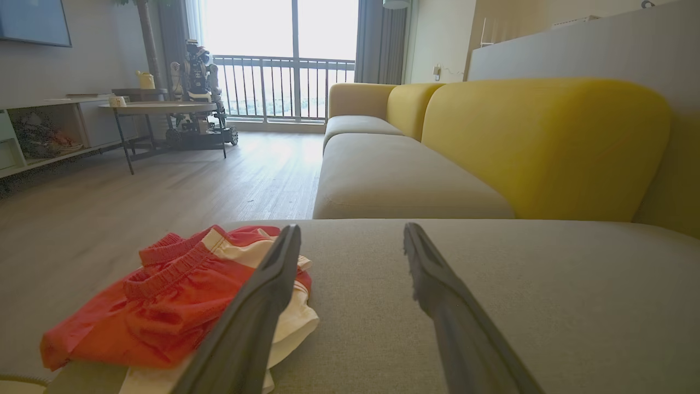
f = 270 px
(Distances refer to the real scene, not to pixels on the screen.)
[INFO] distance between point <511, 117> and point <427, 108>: 0.87 m
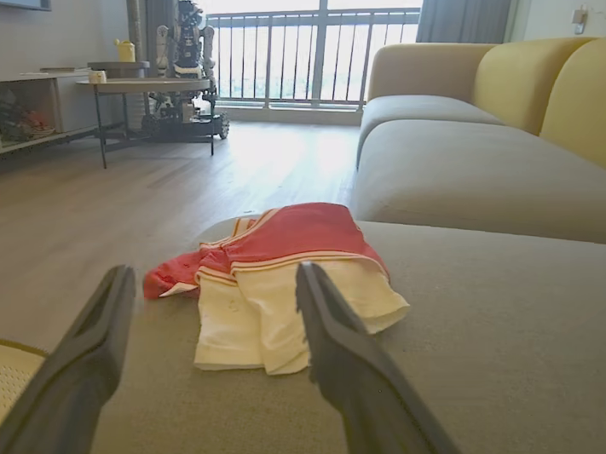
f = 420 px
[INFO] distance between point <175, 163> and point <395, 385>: 2.56 m
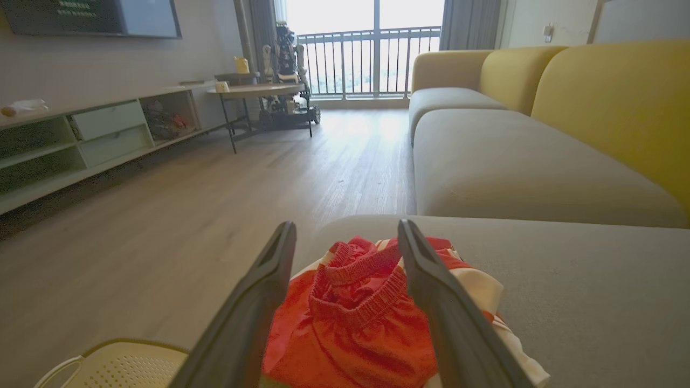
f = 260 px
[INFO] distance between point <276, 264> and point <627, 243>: 0.52 m
